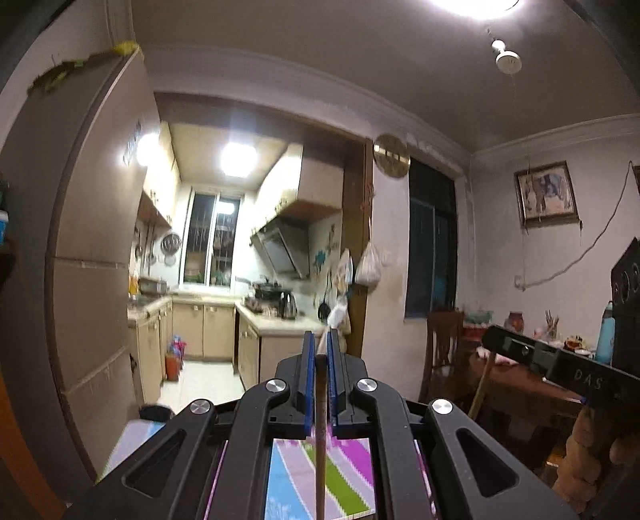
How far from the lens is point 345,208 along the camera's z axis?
172.2 centimetres

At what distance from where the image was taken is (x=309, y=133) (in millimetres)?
1443

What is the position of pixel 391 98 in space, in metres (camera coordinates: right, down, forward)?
(0.559, -1.351, 1.503)

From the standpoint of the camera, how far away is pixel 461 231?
2.13 metres

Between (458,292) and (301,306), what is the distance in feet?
5.05

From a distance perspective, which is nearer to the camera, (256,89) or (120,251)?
(120,251)

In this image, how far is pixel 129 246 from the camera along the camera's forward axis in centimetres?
83.8

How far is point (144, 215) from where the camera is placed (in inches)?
82.32

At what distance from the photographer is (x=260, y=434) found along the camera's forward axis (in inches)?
2.34

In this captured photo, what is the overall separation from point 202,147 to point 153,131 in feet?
4.81

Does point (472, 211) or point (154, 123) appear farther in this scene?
point (472, 211)

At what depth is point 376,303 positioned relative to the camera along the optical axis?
1.53 meters

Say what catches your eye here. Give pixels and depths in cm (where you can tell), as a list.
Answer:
- chopstick (320,440)
- tablecloth (343,471): 38.0 cm

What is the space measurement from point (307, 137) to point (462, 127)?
4.674 feet

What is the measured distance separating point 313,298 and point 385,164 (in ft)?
4.12

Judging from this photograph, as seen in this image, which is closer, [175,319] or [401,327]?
[401,327]

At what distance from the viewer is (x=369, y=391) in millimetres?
76

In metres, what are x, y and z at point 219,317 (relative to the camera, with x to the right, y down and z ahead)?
(-1.163, 0.518, 2.682)
